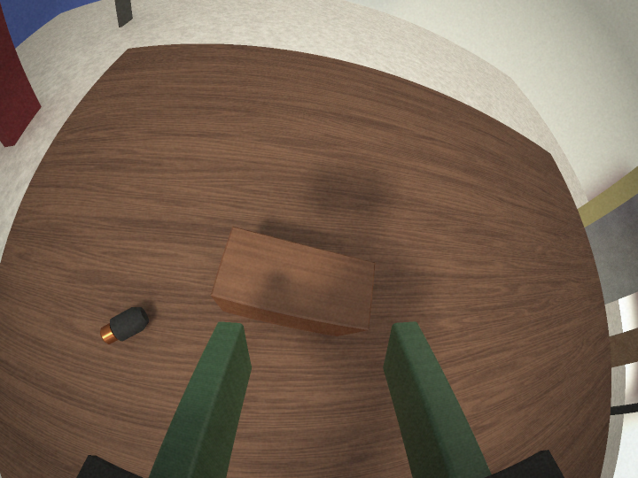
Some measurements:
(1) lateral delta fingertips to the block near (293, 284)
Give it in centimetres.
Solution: 1.2 left
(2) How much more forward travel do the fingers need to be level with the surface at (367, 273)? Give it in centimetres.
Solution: 7.2
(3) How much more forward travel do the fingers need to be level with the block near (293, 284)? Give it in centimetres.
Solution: 5.9
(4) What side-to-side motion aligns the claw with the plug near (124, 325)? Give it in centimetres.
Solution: 13.5 left
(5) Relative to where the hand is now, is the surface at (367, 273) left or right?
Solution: right
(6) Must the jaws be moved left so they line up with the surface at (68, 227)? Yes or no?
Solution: Yes
